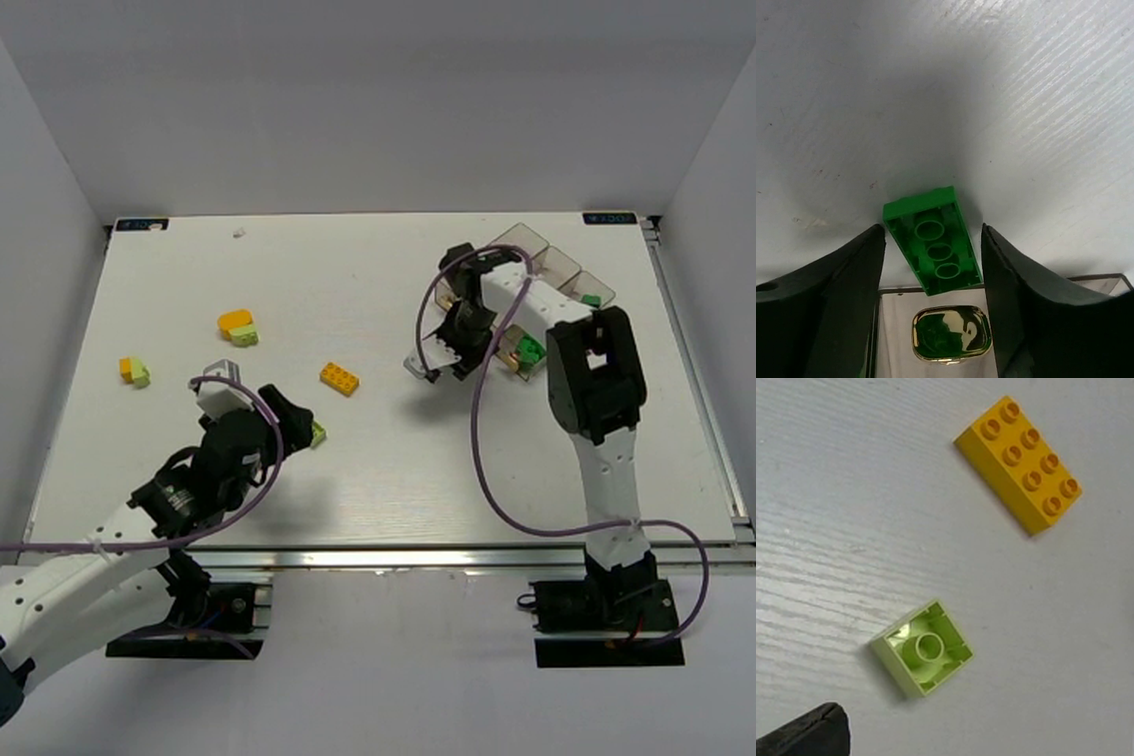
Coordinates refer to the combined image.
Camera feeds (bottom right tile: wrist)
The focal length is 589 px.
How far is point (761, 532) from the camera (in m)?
0.245
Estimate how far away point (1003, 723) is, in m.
0.293
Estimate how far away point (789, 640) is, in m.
0.246
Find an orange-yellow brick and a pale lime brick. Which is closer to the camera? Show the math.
Orange-yellow brick: pixel (1021, 463), depth ≈ 29.4 cm
Pale lime brick: pixel (925, 647), depth ≈ 26.4 cm
Depths: 26.4 < 29.4
Answer: pale lime brick
